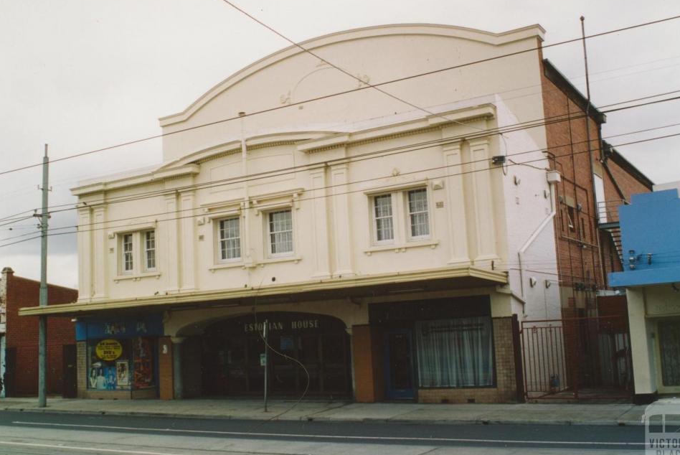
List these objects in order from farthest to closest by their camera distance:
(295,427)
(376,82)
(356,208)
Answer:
1. (376,82)
2. (356,208)
3. (295,427)

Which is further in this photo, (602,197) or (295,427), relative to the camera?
(602,197)

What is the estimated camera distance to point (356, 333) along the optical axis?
22281mm

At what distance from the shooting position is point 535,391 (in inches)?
800

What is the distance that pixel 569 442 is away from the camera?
13.0 m

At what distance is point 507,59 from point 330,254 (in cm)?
946

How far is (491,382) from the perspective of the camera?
66.4 feet

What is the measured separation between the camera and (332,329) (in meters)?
23.6

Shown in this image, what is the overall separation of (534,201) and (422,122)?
4.44 m

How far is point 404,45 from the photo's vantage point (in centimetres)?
2739

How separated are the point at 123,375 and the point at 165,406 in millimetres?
3919

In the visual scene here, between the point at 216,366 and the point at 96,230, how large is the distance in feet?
23.3

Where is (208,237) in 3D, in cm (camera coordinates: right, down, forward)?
(-450, 35, 2560)

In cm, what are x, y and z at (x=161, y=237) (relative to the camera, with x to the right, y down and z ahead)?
(-635, 37, 2672)

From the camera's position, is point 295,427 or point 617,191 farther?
point 617,191

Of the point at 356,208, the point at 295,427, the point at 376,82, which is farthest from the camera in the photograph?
the point at 376,82

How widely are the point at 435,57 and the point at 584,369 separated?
11983 mm

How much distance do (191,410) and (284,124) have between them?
36.8ft

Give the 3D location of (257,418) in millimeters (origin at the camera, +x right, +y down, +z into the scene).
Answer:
(-2258, 5256, 20633)

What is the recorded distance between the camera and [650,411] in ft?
53.1

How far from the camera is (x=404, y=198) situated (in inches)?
866

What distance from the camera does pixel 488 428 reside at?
16.0 metres
